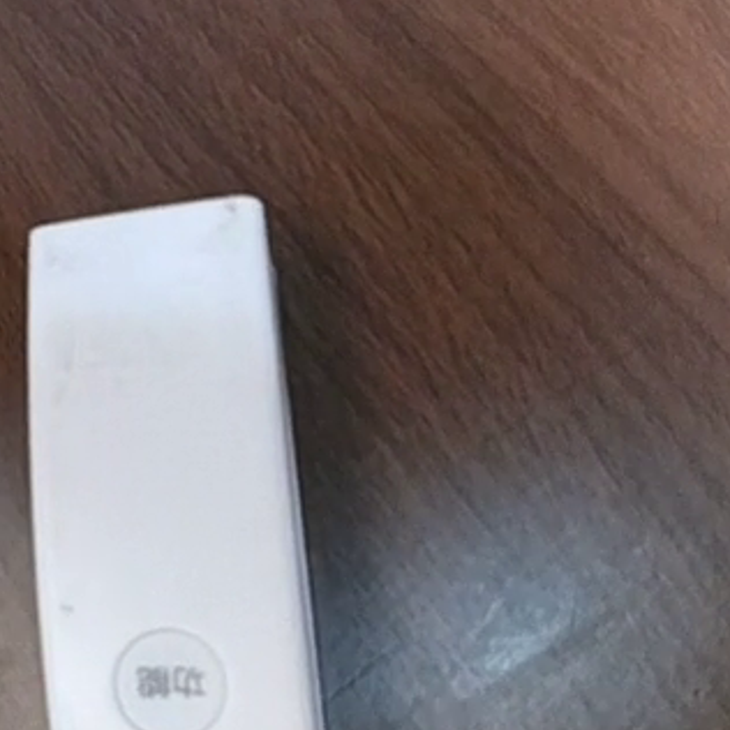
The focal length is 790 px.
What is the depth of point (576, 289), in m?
0.11
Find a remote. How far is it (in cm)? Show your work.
Location: (169, 557)
Opposite edges: (40, 616), (307, 587)
Span in the image = √((307 − 40)² + (616 − 587)²) = 269 px
Actual span ≈ 2.8 cm
Depth = focal length × actual span ÷ span in the image = 790 × 2.8 ÷ 269 = 8.2 cm
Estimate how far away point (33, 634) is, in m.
0.10
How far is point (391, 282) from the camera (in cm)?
11.2
